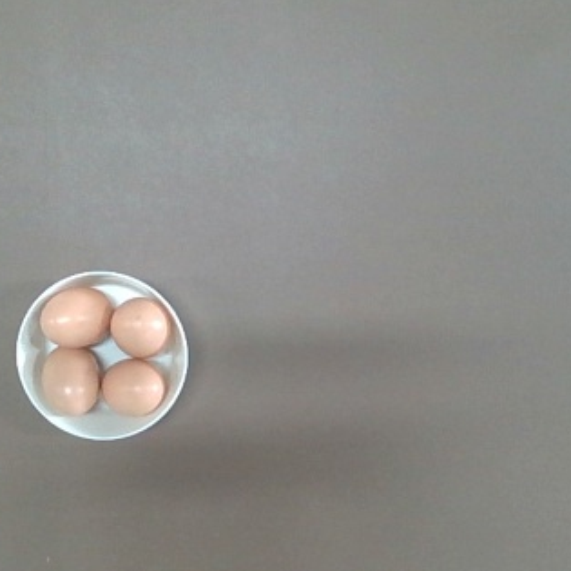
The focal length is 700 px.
Input: Judging by the image, how wide do you think the egg at [73, 318] is?
Options: 0.09 meters | 0.05 meters
Output: 0.05 meters
Input: Can you estimate how wide the bowl actually is?
Options: 0.18 meters | 0.08 meters | 0.06 meters | 0.12 meters
Output: 0.12 meters
Input: Could you tell me how far apart the egg at [73, 318] and the bowl at [98, 423] really are?
Options: 0.08 meters | 0.04 meters | 0.02 meters
Output: 0.08 meters
